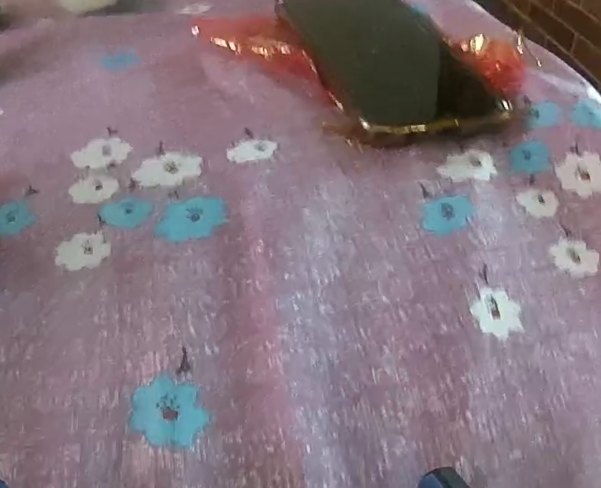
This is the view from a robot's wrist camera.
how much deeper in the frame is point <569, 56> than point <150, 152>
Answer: The front-to-back separation from point <150, 152> back to point <569, 56> is 60.0cm.
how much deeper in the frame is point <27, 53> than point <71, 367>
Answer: The front-to-back separation from point <71, 367> back to point <27, 53> is 15.4cm.
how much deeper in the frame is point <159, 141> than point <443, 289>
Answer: The front-to-back separation from point <443, 289> back to point <159, 141> is 5.3cm.
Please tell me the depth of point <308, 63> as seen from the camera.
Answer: Measured from the camera, point <308, 63> is 23.2cm away.
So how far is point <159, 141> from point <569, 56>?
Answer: Between point <159, 141> and point <569, 56>, the distance is 90.8cm.
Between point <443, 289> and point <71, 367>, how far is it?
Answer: Taking depth into account, point <71, 367> and point <443, 289> are 11.6cm apart.
